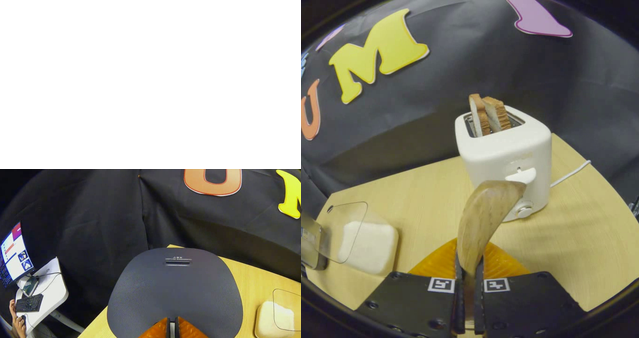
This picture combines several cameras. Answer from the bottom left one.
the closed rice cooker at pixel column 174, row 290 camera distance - 16.4 centimetres
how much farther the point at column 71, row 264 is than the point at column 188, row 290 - 57.3 centimetres
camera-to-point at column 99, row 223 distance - 68.8 centimetres
